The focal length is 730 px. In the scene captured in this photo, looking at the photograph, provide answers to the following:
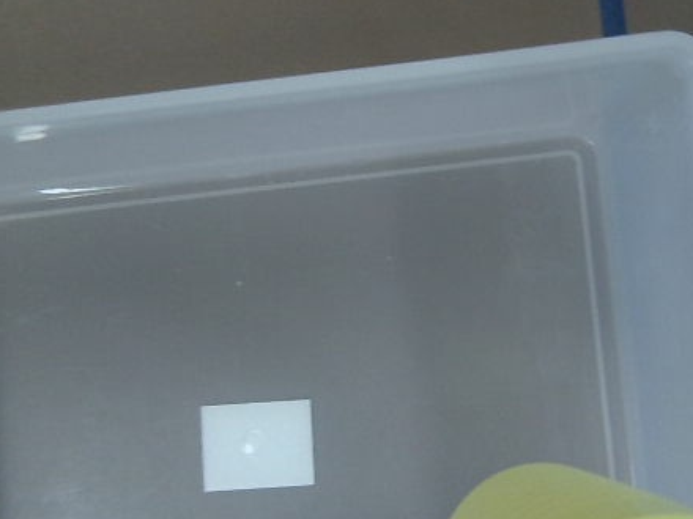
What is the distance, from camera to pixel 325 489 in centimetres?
30.0

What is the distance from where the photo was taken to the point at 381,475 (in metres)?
0.298

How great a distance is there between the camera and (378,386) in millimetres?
299

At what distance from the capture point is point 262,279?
0.997 feet

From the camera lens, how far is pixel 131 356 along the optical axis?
0.308 m

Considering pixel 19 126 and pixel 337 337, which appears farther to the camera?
pixel 337 337

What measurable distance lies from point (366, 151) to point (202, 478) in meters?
0.149

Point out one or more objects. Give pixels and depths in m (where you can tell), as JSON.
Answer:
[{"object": "white label", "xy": [257, 447], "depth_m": 0.302}, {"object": "translucent box", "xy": [673, 274]}]

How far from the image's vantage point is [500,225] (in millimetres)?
296

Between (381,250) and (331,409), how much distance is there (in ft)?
0.224

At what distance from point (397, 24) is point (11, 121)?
15.7cm

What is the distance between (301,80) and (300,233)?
10.5 centimetres

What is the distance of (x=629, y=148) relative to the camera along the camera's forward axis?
0.267m

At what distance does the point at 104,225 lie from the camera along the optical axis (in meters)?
0.310

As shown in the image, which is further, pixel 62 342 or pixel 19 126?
pixel 62 342

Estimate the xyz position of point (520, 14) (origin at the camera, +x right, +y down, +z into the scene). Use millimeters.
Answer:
(72, -101, 298)

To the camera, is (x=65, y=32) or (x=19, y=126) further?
(x=65, y=32)

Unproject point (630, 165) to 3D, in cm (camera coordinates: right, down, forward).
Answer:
(10.8, -3.6, 27.1)
